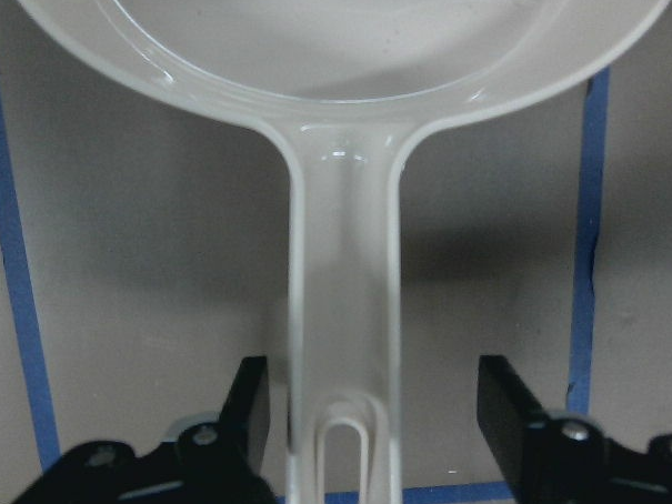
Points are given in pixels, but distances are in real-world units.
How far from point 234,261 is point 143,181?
0.048m

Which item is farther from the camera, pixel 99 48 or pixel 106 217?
pixel 106 217

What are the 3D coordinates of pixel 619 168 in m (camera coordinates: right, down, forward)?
(0.117, -0.035, 0.214)

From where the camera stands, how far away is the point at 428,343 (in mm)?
227

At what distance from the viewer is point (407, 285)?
222mm

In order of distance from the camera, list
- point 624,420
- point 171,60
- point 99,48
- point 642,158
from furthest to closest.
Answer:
point 624,420
point 642,158
point 171,60
point 99,48

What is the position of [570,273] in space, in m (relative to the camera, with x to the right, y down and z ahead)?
(0.101, 0.009, 0.223)

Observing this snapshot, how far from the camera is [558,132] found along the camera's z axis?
0.211 m

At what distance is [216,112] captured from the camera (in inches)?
6.76

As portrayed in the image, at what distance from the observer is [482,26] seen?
19.7cm

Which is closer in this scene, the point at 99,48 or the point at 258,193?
the point at 99,48

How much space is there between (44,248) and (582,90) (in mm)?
227

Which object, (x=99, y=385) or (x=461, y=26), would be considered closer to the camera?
(x=461, y=26)

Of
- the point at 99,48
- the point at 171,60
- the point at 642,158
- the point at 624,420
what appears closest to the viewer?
the point at 99,48

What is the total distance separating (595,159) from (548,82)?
0.056 meters

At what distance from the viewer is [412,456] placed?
23.9 centimetres

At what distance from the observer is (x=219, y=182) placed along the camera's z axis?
0.210 m

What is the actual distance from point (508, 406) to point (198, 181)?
0.471 feet

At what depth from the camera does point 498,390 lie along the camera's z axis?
136 mm

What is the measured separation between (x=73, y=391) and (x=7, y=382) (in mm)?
28

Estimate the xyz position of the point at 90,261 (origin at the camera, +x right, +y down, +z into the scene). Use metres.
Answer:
(-0.101, 0.004, 0.214)

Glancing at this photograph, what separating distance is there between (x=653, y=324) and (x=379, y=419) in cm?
15.1

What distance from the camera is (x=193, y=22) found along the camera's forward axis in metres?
0.192
